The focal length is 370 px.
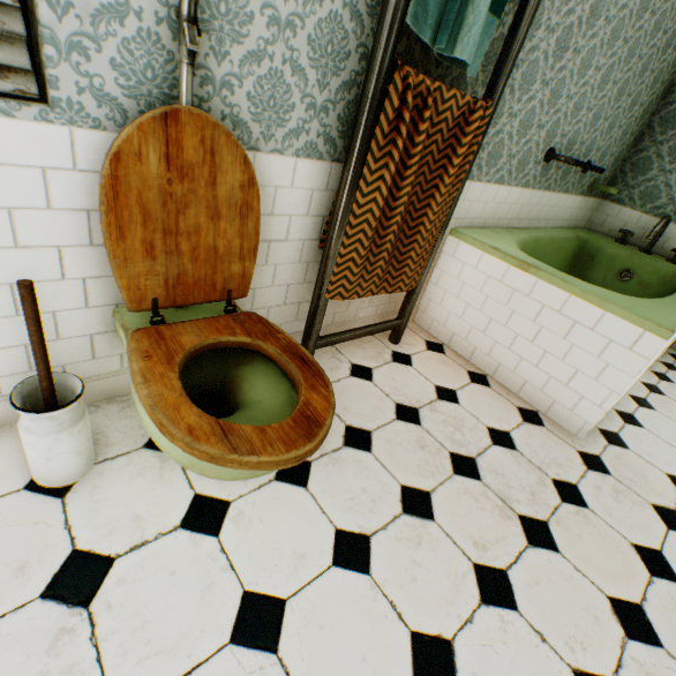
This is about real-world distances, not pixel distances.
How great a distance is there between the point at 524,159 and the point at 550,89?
0.46 m

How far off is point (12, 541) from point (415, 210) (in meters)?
2.23

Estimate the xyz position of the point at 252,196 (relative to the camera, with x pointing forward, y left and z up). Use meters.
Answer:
(1.47, 0.35, 0.57)

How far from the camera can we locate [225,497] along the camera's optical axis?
1485 millimetres

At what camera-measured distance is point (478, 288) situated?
9.00 ft

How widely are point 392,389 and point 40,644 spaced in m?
1.87

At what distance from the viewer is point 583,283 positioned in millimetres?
2422

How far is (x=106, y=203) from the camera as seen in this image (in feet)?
3.80

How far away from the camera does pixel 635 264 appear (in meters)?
4.18

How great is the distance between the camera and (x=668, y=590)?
5.48 feet

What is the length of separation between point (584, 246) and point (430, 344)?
2757 millimetres

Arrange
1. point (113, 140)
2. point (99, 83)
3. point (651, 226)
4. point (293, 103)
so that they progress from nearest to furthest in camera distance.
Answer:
point (99, 83) → point (113, 140) → point (293, 103) → point (651, 226)

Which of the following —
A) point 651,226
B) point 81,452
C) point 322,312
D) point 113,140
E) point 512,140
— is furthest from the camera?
point 651,226

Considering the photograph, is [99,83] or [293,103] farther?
[293,103]

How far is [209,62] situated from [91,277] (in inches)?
35.0

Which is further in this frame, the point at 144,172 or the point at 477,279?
the point at 477,279

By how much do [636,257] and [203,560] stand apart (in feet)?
16.5

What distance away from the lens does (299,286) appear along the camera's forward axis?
7.01ft

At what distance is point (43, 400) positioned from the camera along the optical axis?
1308mm

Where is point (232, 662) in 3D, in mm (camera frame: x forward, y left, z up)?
(1079, 311, -950)

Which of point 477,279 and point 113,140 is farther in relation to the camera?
point 477,279

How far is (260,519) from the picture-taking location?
1.45 metres

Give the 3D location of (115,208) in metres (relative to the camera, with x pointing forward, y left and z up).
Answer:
(1.18, 0.73, 0.42)
